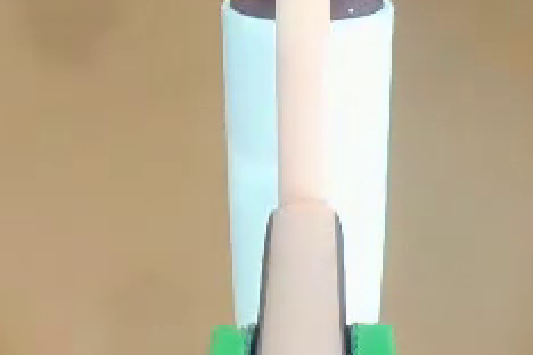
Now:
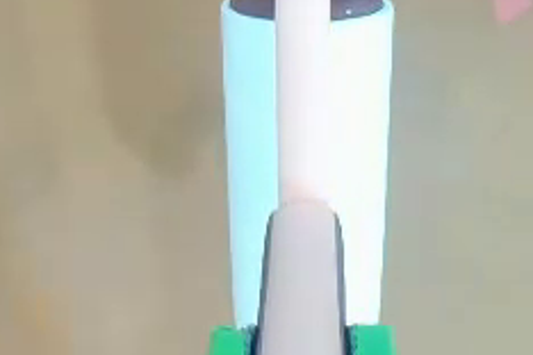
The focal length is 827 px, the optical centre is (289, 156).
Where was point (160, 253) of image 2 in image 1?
[98, 73]
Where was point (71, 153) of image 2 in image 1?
out of view
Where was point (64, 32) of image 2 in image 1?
out of view
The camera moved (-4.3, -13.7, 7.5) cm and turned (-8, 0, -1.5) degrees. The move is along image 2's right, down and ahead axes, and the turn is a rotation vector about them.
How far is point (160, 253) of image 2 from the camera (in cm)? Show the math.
In image 1: (98, 73)
Lens distortion: small
Without the rotation = (98, 73) rotated by (8, 0, 1.5) degrees = (97, -51)
Shift in y = -51 - 253 = -304 px
Pixels from centre = -51 - 156 = -207 px
Depth = (focal length * move down - pixels from centre * move ahead) / shift = (827 * (-13.7) - (-207) * 7.5) / (-304) = (-11329.9 - (-1552.5)) / (-304) = -9777.4 / (-304) = 32.2 cm
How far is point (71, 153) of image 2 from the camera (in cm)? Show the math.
In image 1: out of view, so can't triangulate
Depth by eye: about 28.8 cm
